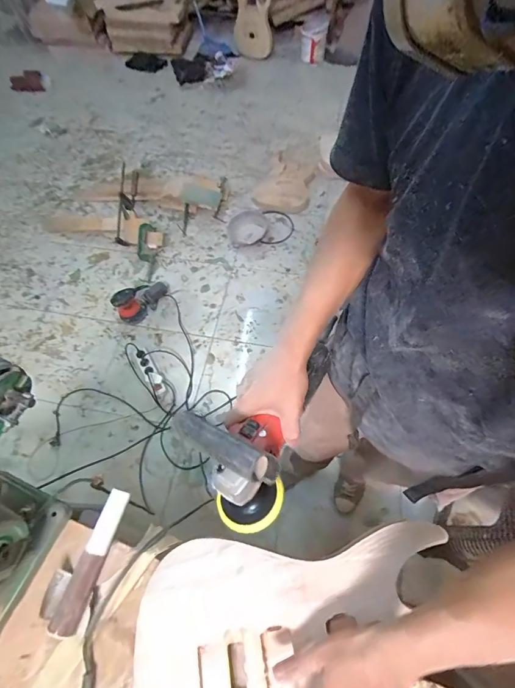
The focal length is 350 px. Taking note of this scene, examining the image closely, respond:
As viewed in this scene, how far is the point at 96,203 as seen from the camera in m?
1.712

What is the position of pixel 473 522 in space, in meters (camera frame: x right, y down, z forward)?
(0.544, 0.447, 0.873)

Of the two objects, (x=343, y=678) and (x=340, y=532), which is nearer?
(x=343, y=678)

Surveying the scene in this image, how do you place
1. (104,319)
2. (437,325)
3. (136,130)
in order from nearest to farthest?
(437,325), (104,319), (136,130)

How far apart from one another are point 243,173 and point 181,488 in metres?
1.571

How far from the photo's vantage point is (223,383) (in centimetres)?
139.8

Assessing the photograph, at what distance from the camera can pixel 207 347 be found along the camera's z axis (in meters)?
1.438

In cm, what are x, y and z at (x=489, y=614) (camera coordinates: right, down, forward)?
(20.7, 24.0, 30.9)

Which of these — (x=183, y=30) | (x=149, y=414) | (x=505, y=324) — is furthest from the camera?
(x=183, y=30)

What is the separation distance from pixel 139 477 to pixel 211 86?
242.4 centimetres

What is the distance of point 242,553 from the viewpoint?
495 mm

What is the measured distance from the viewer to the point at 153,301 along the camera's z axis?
148.2 cm

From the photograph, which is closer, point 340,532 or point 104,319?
point 340,532

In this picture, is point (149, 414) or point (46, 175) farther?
point (46, 175)

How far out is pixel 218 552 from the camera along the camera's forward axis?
498 millimetres

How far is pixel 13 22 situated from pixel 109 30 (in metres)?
0.499

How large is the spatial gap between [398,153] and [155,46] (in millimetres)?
2591

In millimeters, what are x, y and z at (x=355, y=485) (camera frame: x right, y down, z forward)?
(317, 458, 1125)

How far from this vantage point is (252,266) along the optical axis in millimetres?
1621

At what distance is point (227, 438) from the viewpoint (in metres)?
0.372

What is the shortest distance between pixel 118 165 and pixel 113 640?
1.983 m

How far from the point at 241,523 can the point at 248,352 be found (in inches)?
39.65

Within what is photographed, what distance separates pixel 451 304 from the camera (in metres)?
0.255
